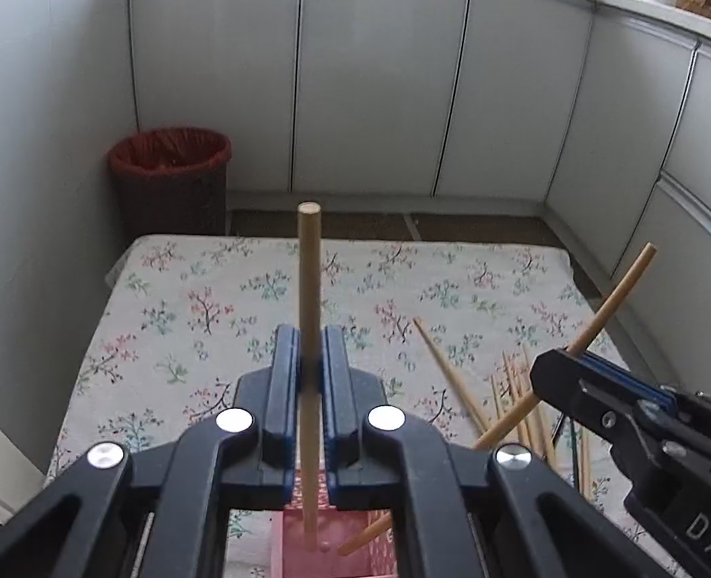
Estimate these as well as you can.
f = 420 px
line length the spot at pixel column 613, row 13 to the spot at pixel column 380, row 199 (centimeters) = 86
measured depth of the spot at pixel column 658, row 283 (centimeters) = 78
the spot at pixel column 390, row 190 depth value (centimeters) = 111
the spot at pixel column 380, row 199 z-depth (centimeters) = 113
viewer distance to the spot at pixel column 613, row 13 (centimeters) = 75
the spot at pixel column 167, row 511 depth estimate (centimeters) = 5
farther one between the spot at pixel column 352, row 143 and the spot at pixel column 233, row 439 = spot at pixel column 352, row 143
